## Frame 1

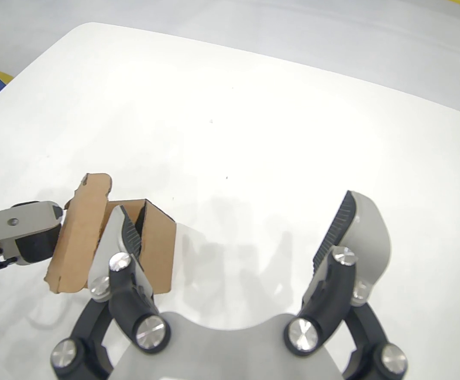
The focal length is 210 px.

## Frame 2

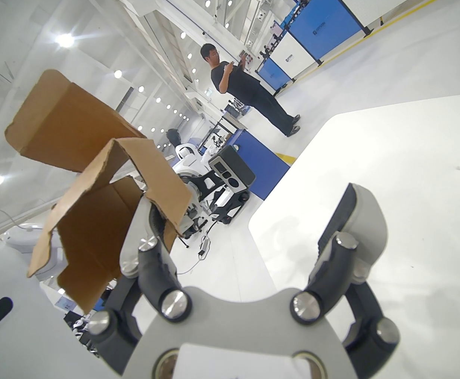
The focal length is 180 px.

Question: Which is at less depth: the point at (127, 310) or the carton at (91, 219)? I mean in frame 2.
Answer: The point at (127, 310).

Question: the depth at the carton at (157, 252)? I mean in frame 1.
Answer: Roughly 0.201 metres.

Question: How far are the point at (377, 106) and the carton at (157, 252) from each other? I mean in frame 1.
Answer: Roughly 0.374 metres.

